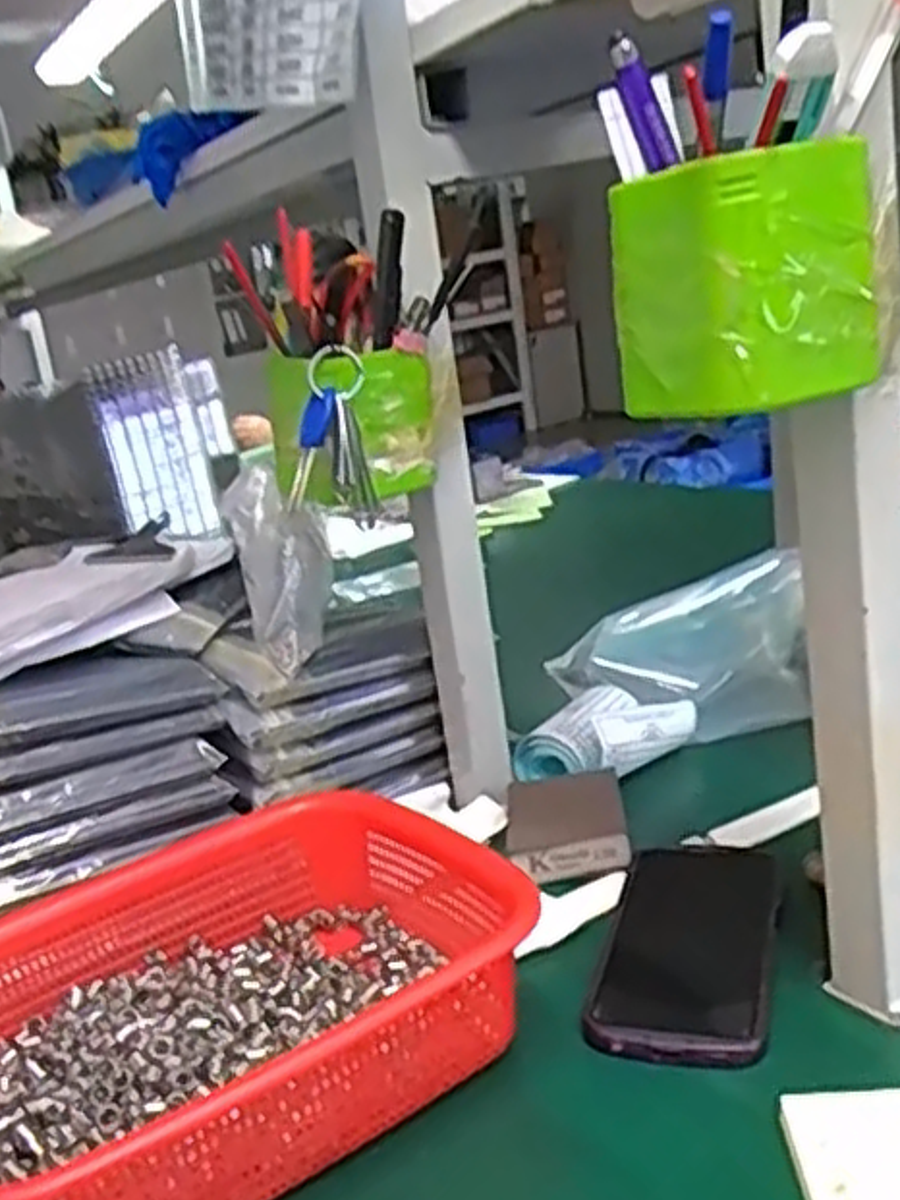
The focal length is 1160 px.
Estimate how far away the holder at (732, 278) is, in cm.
40.9
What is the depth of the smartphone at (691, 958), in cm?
57.2
